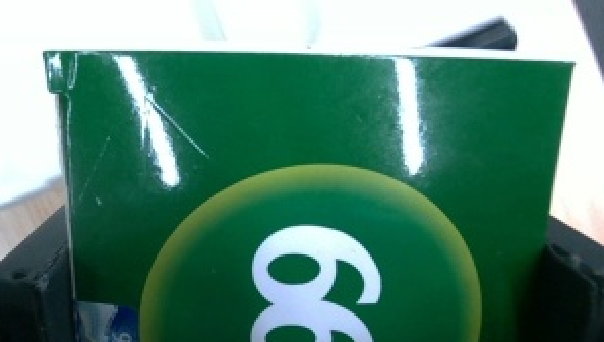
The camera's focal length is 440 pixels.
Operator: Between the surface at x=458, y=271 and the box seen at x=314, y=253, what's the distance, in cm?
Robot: About 2.4 cm, straight-line.
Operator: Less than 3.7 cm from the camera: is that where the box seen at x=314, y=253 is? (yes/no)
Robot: no
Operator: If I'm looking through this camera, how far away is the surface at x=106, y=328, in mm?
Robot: About 69 mm from the camera.
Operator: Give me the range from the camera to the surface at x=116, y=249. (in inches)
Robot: It's roughly 2.7 in from the lens.
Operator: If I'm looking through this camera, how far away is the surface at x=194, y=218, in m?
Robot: Depth: 0.068 m.
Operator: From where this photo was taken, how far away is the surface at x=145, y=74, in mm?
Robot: That's 63 mm.
